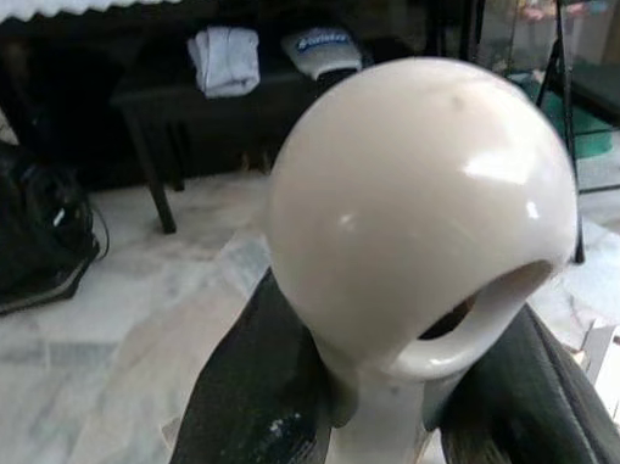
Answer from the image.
Give the depth of the point at <240, 73> relative to the camera. In m, please. No need to be exact. ~1.20 meters.
How distant is the point at <579, 351> from the point at <240, 73> in m? No need to be exact. ~0.98 meters.
In the actual world, the point at <68, 436> is how far from the point at <243, 269> in m? No need to be exact. ~0.54 meters.
From the camera's viewpoint, is the point at <68, 436> closer in than the point at <243, 269>? Return a boolean. True
If you measured straight from the point at <394, 418> to the point at <38, 385> with a ruler, what would you get in m? No need to be exact. ~1.22 meters.
Which is nearer to the camera, would you say: the point at <221, 77> or the point at <579, 351>? The point at <579, 351>.
